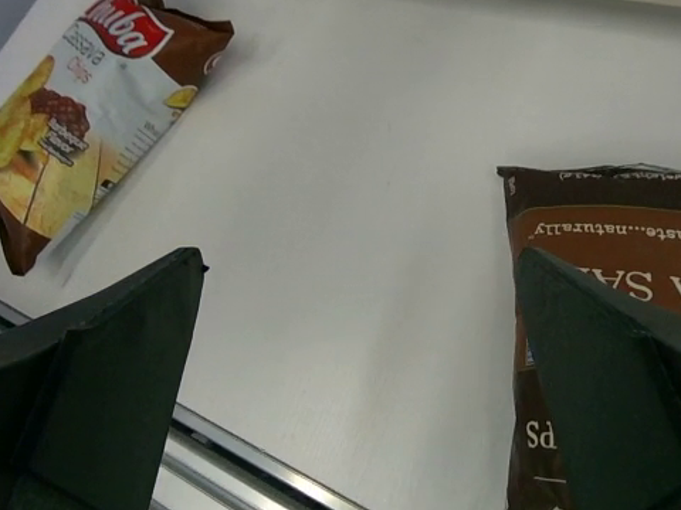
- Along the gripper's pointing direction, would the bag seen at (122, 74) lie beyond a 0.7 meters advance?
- Nope.
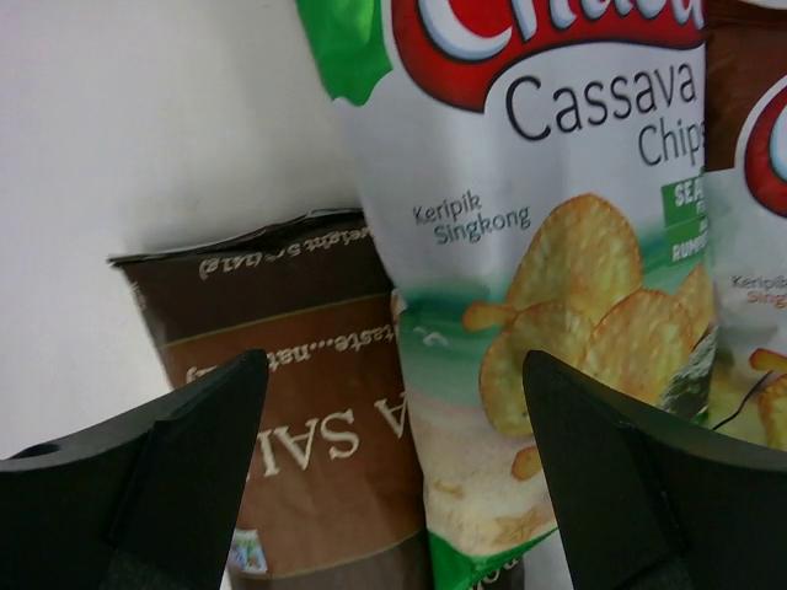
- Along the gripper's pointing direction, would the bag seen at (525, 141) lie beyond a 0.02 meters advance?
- Yep.
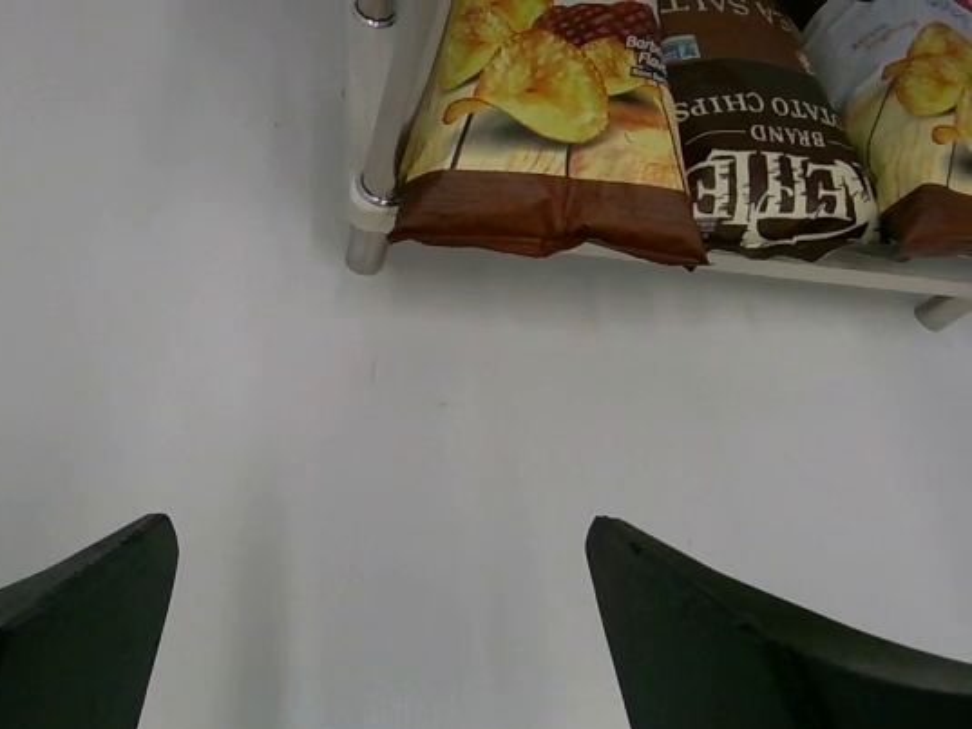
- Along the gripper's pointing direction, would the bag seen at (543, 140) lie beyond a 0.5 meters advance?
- Nope.
